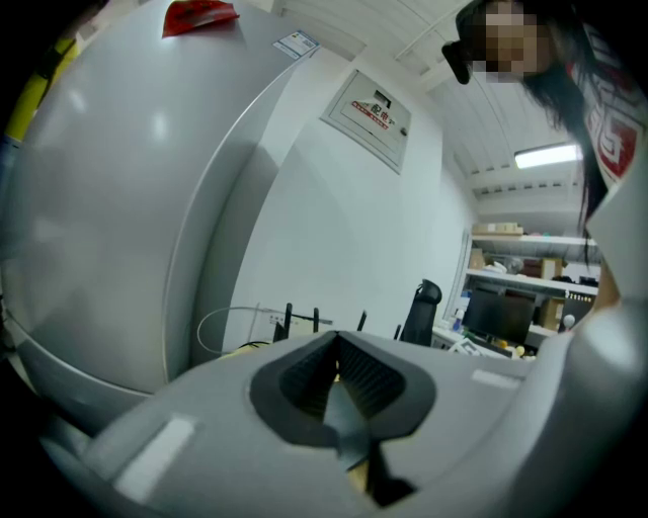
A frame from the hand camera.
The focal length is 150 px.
measured depth of the point at 431,351: 6.5 cm
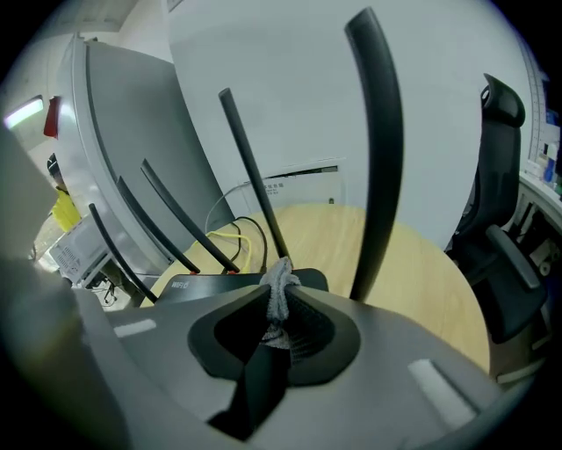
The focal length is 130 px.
measured depth of the point at 208,292: 14.1 cm
